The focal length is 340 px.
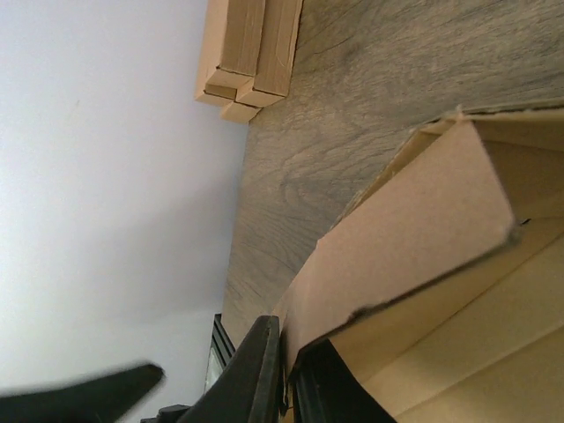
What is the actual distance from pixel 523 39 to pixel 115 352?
0.760 m

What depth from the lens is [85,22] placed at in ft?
1.937

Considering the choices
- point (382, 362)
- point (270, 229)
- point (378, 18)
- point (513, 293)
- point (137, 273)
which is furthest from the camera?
point (137, 273)

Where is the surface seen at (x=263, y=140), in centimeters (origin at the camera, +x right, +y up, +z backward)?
(-2.8, 11.6, -56.5)

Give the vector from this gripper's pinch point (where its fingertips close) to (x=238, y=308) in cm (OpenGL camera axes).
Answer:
(-7.4, -13.3, -49.5)

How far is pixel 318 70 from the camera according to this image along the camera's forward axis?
40.6 cm

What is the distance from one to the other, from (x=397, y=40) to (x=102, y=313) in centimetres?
66.4

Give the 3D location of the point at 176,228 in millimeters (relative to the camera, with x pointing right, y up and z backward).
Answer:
(-207, -34, -685)

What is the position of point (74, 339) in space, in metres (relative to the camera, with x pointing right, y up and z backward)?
(-0.385, -0.240, -0.636)

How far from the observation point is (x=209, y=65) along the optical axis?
1.667 feet

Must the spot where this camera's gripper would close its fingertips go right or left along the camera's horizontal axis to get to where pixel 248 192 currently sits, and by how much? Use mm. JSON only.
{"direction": "left", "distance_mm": 59}

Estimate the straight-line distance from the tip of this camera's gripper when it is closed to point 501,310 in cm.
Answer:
13.6

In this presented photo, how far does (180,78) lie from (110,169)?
0.709 feet

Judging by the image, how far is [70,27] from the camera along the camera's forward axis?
23.00 inches

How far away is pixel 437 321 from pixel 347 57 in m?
0.266

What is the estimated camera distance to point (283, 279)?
432 mm

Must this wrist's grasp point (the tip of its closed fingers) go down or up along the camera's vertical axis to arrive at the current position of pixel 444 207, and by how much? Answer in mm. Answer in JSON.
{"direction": "up", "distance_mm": 35}

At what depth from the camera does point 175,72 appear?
65.2cm

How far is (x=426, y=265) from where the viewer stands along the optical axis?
49mm

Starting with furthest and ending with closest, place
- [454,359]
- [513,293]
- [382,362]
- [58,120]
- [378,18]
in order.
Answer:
[58,120], [378,18], [382,362], [454,359], [513,293]

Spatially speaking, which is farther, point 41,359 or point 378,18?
point 41,359

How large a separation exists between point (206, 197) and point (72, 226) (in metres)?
0.247

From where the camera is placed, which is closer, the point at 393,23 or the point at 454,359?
the point at 454,359

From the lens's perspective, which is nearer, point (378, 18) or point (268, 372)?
point (268, 372)

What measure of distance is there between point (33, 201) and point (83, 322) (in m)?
0.238

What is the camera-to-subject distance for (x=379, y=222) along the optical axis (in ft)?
0.215

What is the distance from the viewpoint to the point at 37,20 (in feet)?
1.861
